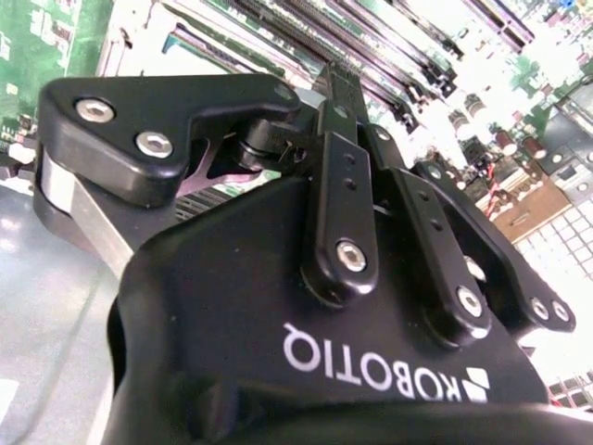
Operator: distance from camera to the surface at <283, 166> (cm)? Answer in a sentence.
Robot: The depth of the surface at <283, 166> is 10.9cm.
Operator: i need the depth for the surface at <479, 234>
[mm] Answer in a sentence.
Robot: The distance between the lens and the surface at <479, 234> is 99mm.
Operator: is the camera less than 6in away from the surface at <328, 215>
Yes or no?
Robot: yes
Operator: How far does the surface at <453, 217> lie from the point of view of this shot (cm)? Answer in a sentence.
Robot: Relative to the camera, the surface at <453, 217> sits at a depth of 10.3cm.
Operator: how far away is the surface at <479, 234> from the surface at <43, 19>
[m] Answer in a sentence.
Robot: A straight line from the surface at <43, 19> to the surface at <479, 234> would be 0.175m long.
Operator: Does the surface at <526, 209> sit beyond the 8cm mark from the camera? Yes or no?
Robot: yes
